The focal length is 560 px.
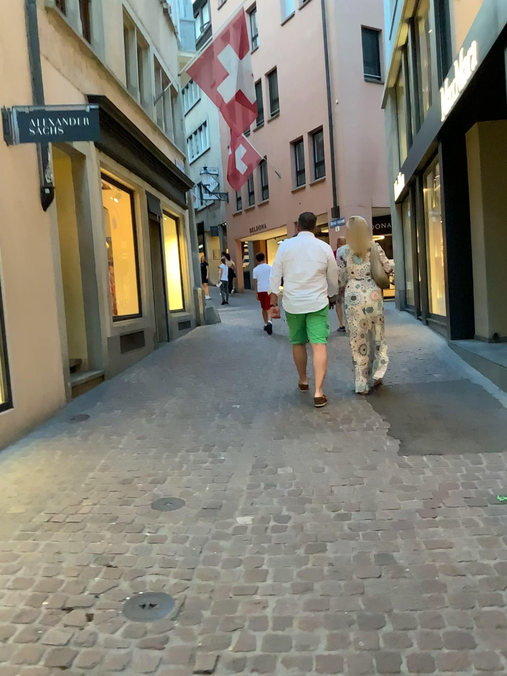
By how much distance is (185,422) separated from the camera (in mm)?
4910

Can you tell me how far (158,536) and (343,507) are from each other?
98 cm

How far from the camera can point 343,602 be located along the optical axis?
85.1 inches

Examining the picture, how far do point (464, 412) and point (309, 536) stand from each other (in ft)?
7.40

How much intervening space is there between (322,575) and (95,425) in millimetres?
3125

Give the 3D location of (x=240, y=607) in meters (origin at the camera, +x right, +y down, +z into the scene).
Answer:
(-0.05, 1.09, 2.20)

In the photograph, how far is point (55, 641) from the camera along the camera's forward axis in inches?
80.6

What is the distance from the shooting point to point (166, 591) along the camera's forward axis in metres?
2.35

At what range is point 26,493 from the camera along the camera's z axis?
349cm

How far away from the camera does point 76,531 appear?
2.93 m

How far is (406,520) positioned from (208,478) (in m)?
1.32

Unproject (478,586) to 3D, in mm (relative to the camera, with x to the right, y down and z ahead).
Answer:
(872, 988, 2168)

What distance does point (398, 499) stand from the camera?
9.90ft

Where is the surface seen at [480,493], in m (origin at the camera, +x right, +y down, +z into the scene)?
(1.21, 0.86, 2.97)

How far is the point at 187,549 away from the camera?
8.81 ft

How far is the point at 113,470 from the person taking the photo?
3.82m
